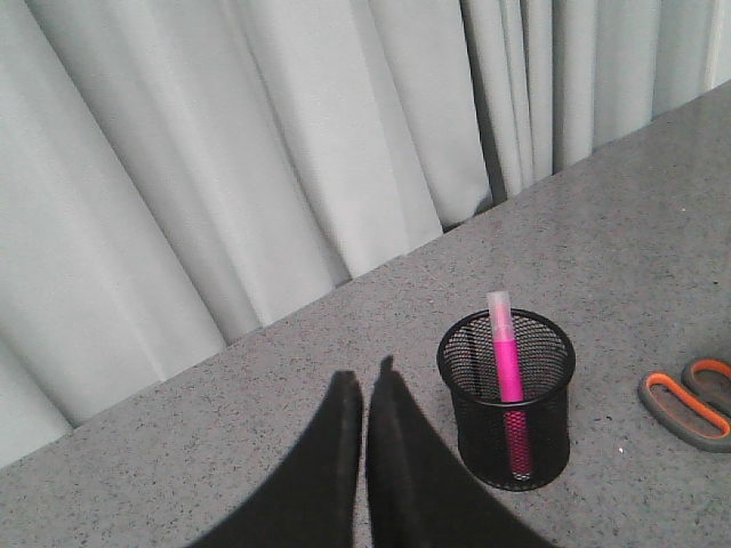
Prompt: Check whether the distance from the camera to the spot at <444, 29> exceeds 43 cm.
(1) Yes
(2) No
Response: 1

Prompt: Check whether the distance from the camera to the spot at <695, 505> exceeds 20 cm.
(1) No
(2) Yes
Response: 2

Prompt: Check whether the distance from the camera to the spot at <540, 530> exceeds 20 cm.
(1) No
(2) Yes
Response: 2

